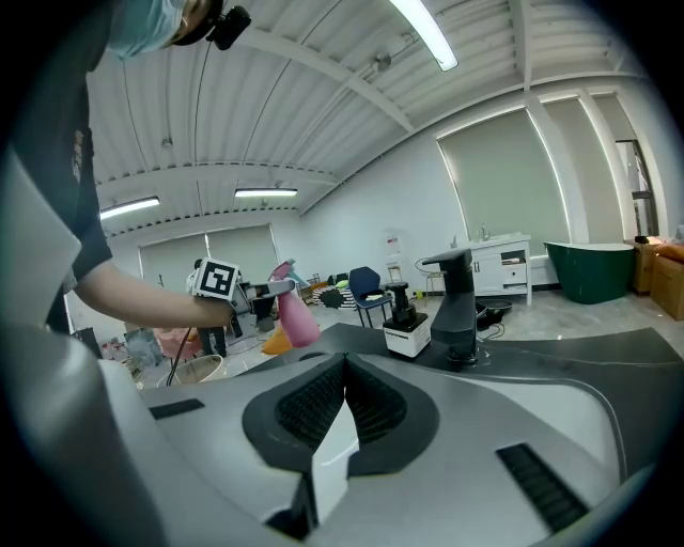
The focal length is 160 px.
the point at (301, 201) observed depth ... 4.4 meters
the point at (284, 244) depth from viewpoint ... 4.5 meters
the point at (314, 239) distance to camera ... 4.7 meters
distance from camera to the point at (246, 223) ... 3.8 meters
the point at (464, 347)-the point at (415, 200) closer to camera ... the point at (464, 347)
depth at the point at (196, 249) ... 3.1 meters
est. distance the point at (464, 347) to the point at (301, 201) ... 5.0 meters
